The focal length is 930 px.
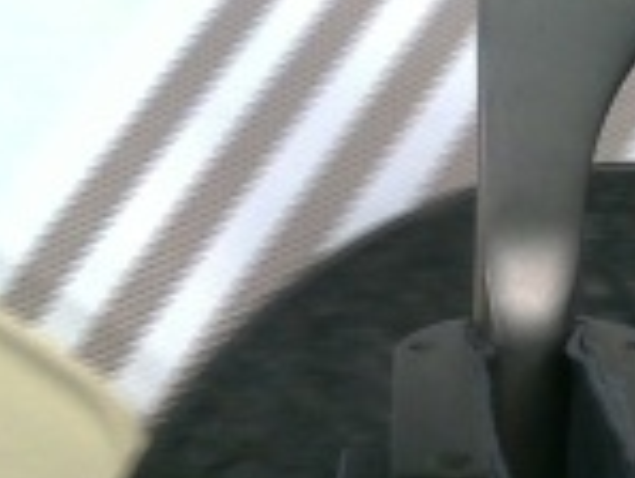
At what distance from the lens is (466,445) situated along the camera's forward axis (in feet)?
0.255

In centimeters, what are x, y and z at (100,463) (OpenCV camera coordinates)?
(-4.4, 4.6, 19.4)

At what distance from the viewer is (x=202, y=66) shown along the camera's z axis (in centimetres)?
23.0

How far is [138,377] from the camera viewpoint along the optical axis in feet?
0.675

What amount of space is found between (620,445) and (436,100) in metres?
0.147

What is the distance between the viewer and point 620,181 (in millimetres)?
174

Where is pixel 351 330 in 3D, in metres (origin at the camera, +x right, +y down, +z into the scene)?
(0.007, 0.018, 0.178)

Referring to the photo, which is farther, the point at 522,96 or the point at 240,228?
the point at 240,228

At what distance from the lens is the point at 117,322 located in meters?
0.211

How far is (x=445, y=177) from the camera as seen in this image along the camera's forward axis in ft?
0.684

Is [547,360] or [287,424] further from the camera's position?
[287,424]

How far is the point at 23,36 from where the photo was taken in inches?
9.50

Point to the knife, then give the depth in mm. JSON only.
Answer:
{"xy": [556, 91], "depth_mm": 97}

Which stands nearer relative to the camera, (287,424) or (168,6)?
(287,424)

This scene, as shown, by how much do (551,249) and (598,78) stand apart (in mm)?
19

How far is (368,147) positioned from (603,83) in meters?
0.119

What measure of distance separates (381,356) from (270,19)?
0.095 metres

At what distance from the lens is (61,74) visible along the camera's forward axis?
0.774 feet
